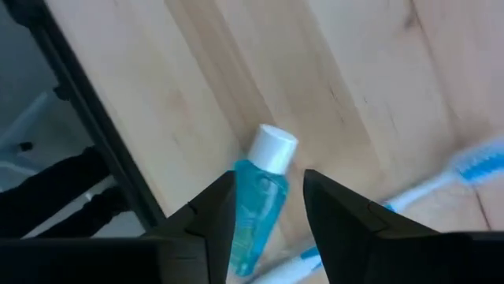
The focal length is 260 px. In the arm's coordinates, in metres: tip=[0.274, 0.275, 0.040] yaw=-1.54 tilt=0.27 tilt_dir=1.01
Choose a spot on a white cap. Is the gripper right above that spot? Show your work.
White cap: at (272, 151)
Where the gripper would land: (281, 166)
Gap right in the image ≈ -0.006 m
Gap up in the image ≈ 0.008 m
Image right, in the arm's axes = (cos(yaw), sin(yaw)) = (cos(-1.54), sin(-1.54)) = (0.031, -1.000)
Image up, in the arm's axes = (-sin(yaw), cos(yaw)) = (1.000, 0.031)
Move = gap right · image right + gap up · image up = -0.006 · (0.031, -1.000) + 0.008 · (1.000, 0.031) = (0.008, 0.006) m
Target = tip + move = (0.274, 0.275) + (0.008, 0.006) = (0.282, 0.281) m
Distance to move = √(0.008² + 0.006²) = 0.010 m
Lined up (within 0.02 m)? 0.010 < 0.02, so yes
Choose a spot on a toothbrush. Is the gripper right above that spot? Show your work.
Toothbrush: at (475, 165)
Where the gripper would land: (281, 166)
Gap right in the image ≈ 0.093 m
Gap up in the image ≈ 0.002 m
Image right, in the arm's axes = (cos(yaw), sin(yaw)) = (cos(-1.54), sin(-1.54)) = (0.031, -1.000)
Image up, in the arm's axes = (-sin(yaw), cos(yaw)) = (1.000, 0.031)
Move = gap right · image right + gap up · image up = 0.093 · (0.031, -1.000) + 0.002 · (1.000, 0.031) = (0.005, -0.093) m
Target = tip + move = (0.274, 0.275) + (0.005, -0.093) = (0.279, 0.182) m
Distance to move = √(0.005² + (-0.093)²) = 0.093 m
Lined up (within 0.02 m)? 0.093 ≥ 0.02, so no
